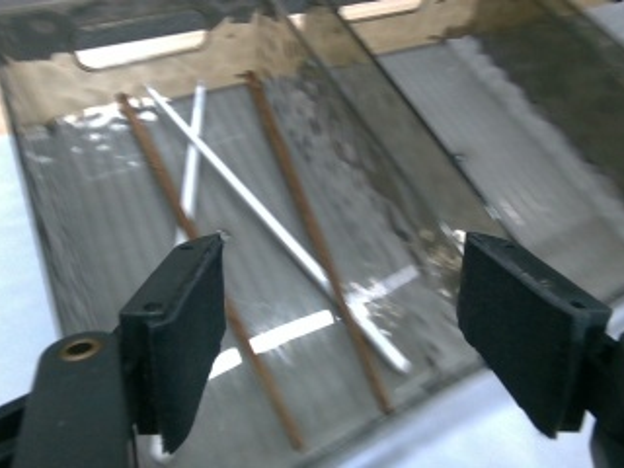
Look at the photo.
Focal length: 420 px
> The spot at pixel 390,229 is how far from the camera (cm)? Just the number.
22.3
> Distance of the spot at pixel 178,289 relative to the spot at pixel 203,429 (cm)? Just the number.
14.9
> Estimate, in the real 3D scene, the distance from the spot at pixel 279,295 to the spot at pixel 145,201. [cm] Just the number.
10.1
